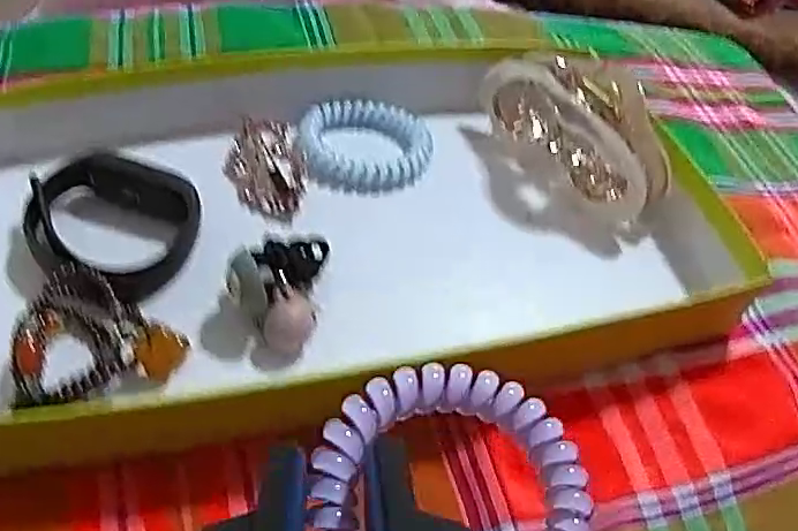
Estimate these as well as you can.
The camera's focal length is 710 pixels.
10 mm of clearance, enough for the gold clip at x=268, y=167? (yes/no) No
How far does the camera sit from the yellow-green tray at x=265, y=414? The yellow-green tray at x=265, y=414 sits about 19.1 cm away.
